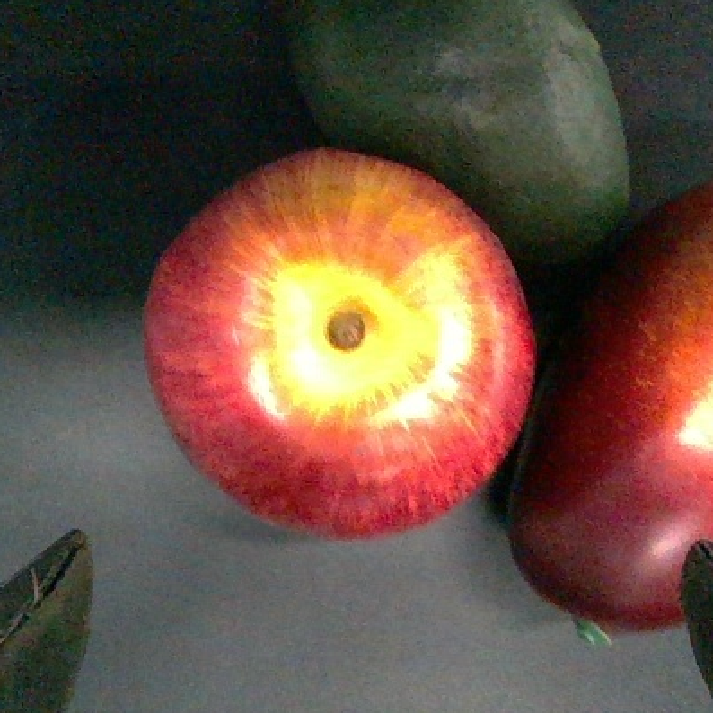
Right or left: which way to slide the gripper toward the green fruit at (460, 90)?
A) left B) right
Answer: B)
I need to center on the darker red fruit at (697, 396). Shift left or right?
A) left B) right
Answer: B)
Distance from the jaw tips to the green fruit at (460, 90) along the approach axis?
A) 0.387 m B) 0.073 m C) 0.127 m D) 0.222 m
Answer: B)
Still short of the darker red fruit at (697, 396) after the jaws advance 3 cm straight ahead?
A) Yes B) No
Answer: A)
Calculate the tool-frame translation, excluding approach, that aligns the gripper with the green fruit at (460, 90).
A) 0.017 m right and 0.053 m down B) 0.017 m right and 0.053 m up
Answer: B)
